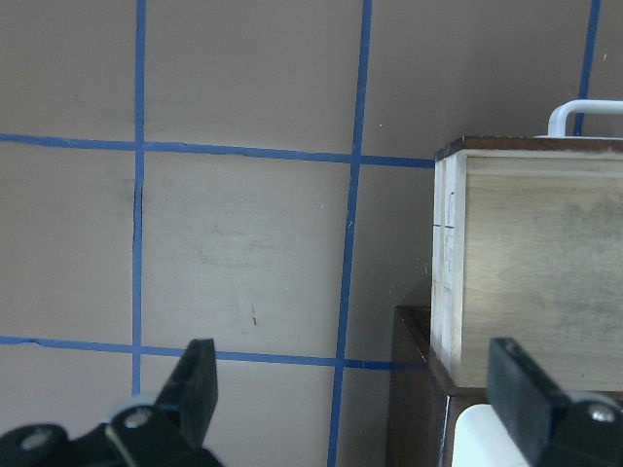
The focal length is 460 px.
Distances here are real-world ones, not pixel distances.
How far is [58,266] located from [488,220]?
46.5 cm

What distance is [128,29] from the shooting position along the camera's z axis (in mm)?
486

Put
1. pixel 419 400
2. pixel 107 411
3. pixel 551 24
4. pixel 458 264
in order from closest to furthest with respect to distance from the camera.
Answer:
pixel 458 264, pixel 419 400, pixel 551 24, pixel 107 411

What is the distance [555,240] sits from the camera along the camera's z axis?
0.393 metres

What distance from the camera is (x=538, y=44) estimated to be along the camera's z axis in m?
0.484

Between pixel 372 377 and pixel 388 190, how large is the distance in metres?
0.220

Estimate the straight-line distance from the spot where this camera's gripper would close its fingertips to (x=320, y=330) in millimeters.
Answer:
377

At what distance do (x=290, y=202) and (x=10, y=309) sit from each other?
1.153ft

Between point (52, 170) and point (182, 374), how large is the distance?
18.86 inches

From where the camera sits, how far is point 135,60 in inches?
19.29

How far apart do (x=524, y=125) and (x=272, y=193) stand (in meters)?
0.286

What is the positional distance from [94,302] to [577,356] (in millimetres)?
503

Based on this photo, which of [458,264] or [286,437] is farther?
[286,437]

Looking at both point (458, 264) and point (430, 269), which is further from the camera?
point (430, 269)

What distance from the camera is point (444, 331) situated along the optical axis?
0.372 meters

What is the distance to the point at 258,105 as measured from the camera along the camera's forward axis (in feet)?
1.626

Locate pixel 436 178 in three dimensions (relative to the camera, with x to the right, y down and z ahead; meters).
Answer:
(0.104, -0.048, 0.405)

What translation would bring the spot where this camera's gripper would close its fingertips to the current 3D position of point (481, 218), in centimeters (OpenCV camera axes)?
(12.8, -5.1, 23.3)

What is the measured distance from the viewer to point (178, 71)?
1.612ft

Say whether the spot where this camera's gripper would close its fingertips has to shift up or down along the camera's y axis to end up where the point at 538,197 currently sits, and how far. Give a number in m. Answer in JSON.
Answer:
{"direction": "up", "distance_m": 0.068}

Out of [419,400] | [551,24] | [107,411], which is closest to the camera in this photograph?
[419,400]

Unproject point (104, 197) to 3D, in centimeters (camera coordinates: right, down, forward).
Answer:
(-24.1, -4.0, 51.0)

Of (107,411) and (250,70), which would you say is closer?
(250,70)

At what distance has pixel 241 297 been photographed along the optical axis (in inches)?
20.65

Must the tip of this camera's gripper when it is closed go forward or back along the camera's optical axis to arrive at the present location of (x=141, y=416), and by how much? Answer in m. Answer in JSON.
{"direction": "back", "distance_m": 0.061}

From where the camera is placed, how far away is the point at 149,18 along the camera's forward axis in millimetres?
484

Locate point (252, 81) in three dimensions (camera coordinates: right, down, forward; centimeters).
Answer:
(-7.2, -16.3, 49.2)
